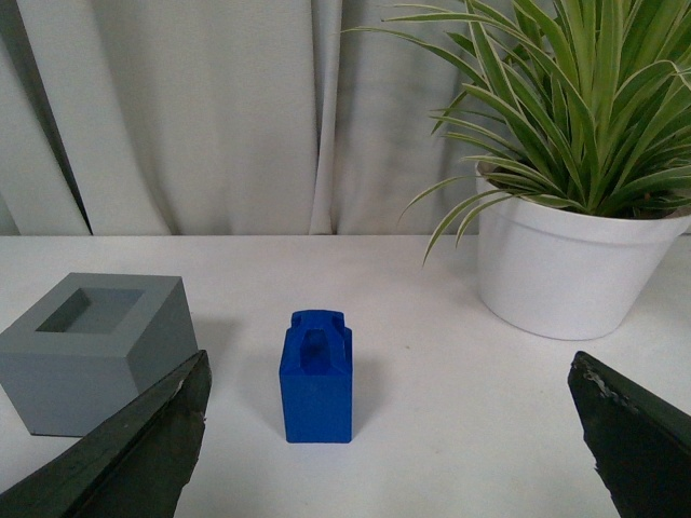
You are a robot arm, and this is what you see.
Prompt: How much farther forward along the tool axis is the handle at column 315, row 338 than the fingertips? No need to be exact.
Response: roughly 6 in

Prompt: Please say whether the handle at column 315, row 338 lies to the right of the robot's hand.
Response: no

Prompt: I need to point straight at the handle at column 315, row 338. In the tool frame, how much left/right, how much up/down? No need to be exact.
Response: left 1 in and down 4 in

